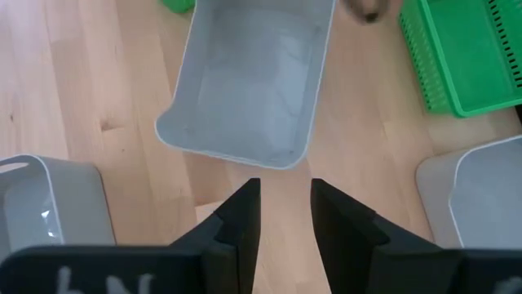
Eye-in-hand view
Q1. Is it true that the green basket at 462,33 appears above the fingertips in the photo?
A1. yes

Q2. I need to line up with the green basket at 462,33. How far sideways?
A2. right by 0.224 m

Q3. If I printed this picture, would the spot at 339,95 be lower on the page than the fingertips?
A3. no

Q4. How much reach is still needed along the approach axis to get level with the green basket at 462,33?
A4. 0.234 m

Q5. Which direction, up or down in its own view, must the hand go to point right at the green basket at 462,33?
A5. up

